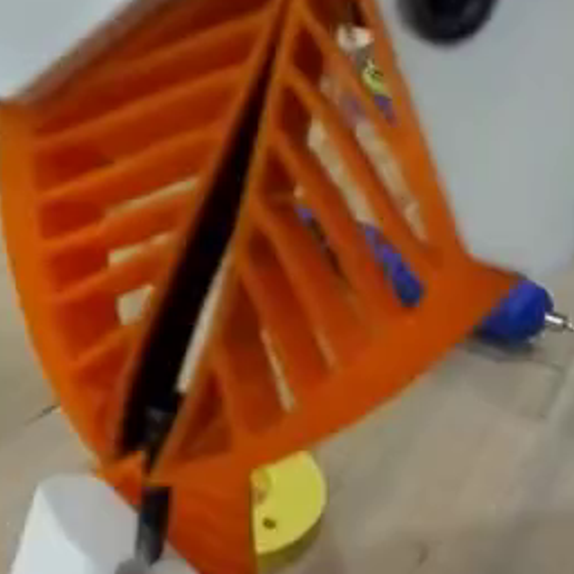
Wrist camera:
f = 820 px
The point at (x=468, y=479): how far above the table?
0.0 inches

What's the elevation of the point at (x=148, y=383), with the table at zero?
8.5 inches

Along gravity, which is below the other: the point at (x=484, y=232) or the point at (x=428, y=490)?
the point at (x=428, y=490)

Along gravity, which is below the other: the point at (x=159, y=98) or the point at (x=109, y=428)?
the point at (x=109, y=428)

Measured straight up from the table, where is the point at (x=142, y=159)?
9.6 inches

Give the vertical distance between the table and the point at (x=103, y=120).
9.8 inches

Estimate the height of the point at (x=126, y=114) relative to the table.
9.8 inches

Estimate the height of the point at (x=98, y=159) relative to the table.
9.6 inches

